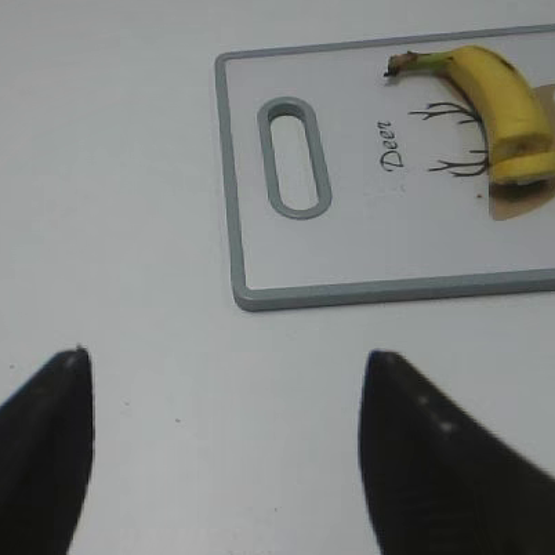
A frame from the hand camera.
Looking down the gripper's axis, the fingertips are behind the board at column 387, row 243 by 0.278 m.
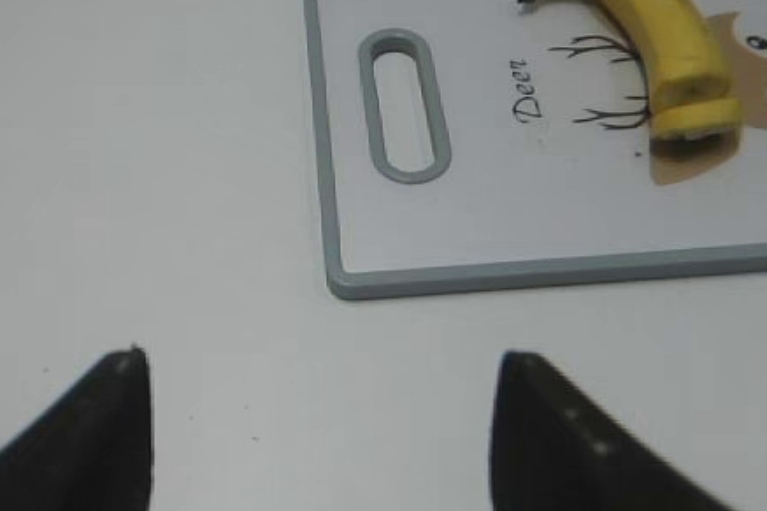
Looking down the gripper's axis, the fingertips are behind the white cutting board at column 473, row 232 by 0.272 m.
